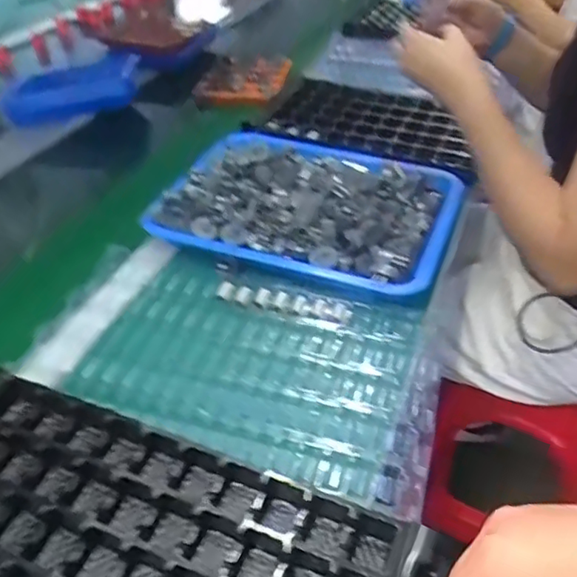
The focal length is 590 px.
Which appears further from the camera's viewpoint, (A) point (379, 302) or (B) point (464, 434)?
(B) point (464, 434)

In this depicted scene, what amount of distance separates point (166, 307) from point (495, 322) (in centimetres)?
43.4

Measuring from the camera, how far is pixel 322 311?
1.921 feet

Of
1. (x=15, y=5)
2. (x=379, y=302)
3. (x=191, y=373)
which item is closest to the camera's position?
(x=191, y=373)

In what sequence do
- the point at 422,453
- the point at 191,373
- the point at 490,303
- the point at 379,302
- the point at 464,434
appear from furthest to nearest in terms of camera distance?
1. the point at 464,434
2. the point at 490,303
3. the point at 379,302
4. the point at 191,373
5. the point at 422,453

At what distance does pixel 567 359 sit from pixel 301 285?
38.3 centimetres

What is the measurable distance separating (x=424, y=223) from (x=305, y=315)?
0.614 feet

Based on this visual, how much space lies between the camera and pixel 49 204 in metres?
1.387

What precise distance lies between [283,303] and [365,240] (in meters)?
0.116

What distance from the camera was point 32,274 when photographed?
4.868 ft

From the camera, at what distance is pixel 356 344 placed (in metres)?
0.554

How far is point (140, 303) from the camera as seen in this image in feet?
1.977

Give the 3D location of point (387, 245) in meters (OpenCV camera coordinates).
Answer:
(0.107, -0.046, 0.642)

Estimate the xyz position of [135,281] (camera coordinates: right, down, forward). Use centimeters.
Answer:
(-16.4, -0.8, 63.4)

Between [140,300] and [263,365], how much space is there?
15.7 cm

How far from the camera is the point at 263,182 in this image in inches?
26.79

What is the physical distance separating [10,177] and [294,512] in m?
1.152

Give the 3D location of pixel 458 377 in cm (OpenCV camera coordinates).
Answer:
(24.8, 13.0, 86.6)

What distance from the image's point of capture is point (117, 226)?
147.4cm

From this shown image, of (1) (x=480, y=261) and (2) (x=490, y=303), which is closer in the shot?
(2) (x=490, y=303)

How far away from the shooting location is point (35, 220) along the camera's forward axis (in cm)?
141.0

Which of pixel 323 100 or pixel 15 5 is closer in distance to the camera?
pixel 323 100

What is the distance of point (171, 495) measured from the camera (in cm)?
40.9
